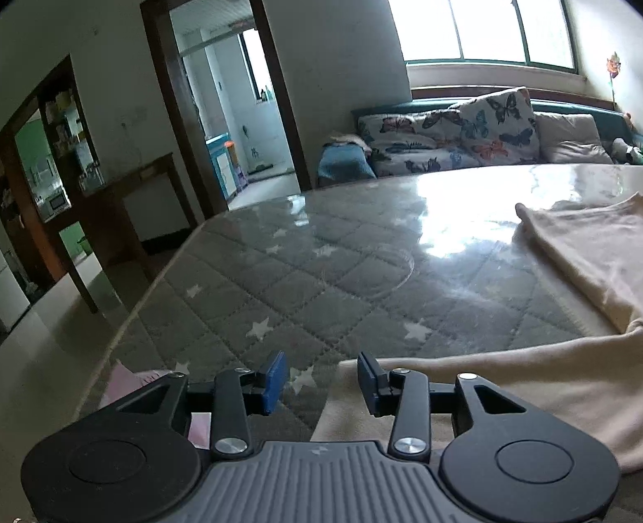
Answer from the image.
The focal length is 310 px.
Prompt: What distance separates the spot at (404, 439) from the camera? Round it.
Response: 6 centimeters

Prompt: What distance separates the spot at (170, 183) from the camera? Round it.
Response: 211 centimeters

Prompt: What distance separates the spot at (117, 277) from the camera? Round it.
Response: 241 centimeters

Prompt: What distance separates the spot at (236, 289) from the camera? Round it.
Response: 34 centimeters

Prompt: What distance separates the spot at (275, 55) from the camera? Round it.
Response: 163 centimeters

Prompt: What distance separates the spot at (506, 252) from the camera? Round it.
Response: 29 centimeters

